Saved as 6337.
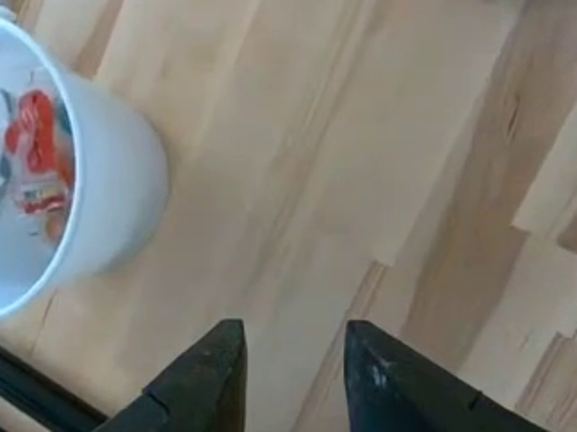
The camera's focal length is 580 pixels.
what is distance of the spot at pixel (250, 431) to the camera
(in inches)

13.7

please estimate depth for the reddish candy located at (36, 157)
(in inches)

12.2

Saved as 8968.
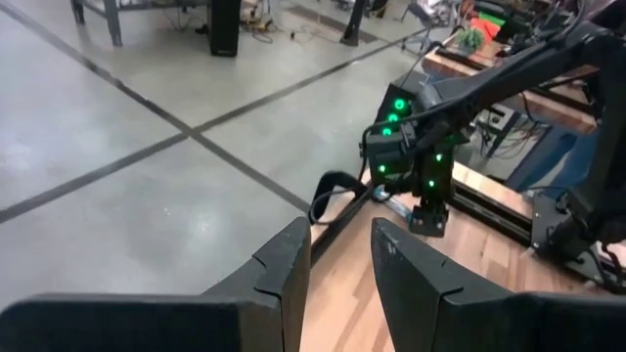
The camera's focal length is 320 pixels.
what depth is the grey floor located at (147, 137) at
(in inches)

78.9

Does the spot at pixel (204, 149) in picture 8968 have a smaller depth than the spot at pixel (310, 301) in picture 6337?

No.

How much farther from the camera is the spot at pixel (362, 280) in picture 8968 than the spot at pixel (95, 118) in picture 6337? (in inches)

8.7

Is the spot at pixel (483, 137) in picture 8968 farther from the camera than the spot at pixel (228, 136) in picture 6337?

Yes.

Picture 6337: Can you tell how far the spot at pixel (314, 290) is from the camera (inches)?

13.3

